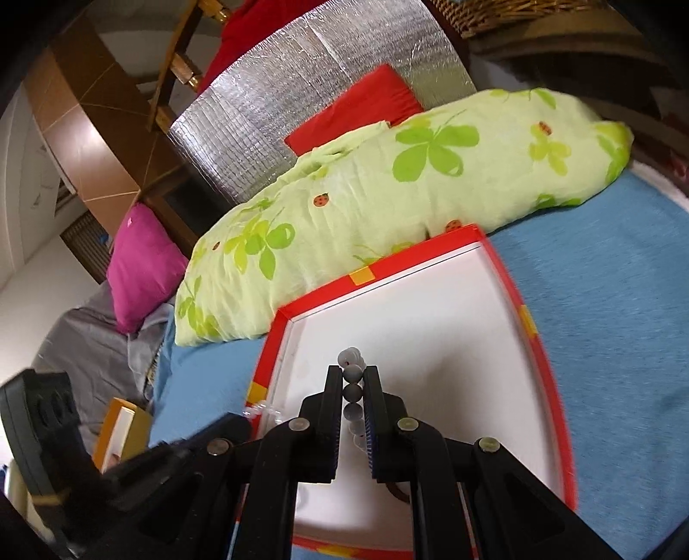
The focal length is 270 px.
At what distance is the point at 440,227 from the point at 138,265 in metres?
0.856

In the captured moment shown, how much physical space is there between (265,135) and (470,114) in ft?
2.457

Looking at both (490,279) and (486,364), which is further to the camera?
(490,279)

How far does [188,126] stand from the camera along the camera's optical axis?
66.5 cm

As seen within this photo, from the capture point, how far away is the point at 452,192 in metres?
0.223

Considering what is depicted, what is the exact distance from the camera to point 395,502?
0.454 feet

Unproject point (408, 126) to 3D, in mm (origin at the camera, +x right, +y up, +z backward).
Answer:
(70, 208, -255)

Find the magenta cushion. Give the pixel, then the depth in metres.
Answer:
(142, 267), 0.638 metres

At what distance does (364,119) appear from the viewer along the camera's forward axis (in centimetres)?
60.2

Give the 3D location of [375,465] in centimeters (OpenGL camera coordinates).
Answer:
(0.8, -4.7, -6.7)

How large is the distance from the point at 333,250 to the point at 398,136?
0.154 m

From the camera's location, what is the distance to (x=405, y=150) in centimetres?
23.7

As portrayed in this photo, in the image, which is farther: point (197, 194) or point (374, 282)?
point (197, 194)

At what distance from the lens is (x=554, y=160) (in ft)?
0.599

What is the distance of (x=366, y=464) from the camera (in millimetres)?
169

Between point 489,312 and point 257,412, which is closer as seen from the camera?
point 489,312

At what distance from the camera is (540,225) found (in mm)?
221

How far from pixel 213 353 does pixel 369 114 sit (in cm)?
70.5
